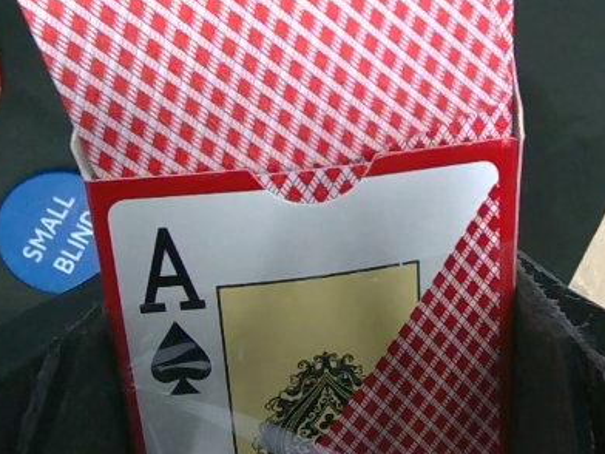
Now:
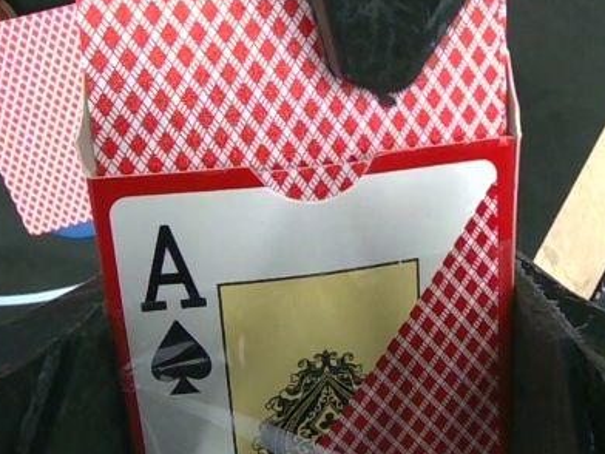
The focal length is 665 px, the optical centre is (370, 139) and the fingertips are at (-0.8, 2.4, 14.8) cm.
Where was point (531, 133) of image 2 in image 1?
[557, 163]
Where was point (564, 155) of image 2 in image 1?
[593, 185]
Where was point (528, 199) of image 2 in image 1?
[555, 234]
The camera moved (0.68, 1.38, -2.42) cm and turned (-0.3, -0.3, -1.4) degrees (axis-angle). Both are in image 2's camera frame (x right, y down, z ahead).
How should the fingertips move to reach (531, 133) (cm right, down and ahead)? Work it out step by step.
In image 1: (557, 163)
Lens distortion: small
With the camera's turn undone = (557, 163) rotated by (0.3, 0.3, 1.4) degrees = (560, 164)
Shift in y = 164 - 133 = 31 px
Pixels from centre = 164 - 139 = 25 px
Depth = (focal length · move down - pixels from centre · move ahead) / shift = (665 · 1.38 - 25 · (-2.42)) / 31 = (917.7 - (-60.5)) / 31 = 978.2 / 31 = 31.6 cm
Right of the camera = (x - centre x) · depth / focal length = (531 - 370) · 31.6 / 665 = 7.7 cm
Down from the camera = (y - centre y) · depth / focal length = (133 - 139) · 31.6 / 665 = -0.3 cm
From the fingertips = (right, down, depth) - fingertips = (7.7, -0.3, 31.6) - (-0.8, 2.4, 14.8) = (8.5, -2.7, 16.8) cm
Between the fingers? no
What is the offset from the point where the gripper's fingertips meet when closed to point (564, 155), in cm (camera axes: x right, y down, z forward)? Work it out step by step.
In image 1: (593, 185)
Lens distortion: small
With the camera's turn undone = (593, 185) rotated by (0.3, 0.3, 1.4) degrees = (596, 187)
Shift in x = 596 - 564 = 32 px
Pixels from centre = 596 - 370 = 226 px
Depth = (focal length · move right - pixels from centre · move ahead) / shift = (665 · 0.68 - 226 · (-2.42)) / 32 = (452.2 - (-546.92)) / 32 = 999.12 / 32 = 31.2 cm
Right of the camera = (x - centre x) · depth / focal length = (564 - 370) · 31.2 / 665 = 9.1 cm
Down from the camera = (y - centre y) · depth / focal length = (155 - 139) · 31.2 / 665 = 0.8 cm
From the fingertips = (right, down, depth) - fingertips = (9.1, 0.8, 31.2) - (-0.8, 2.4, 14.8) = (9.9, -1.6, 16.4) cm
Between the fingers? no
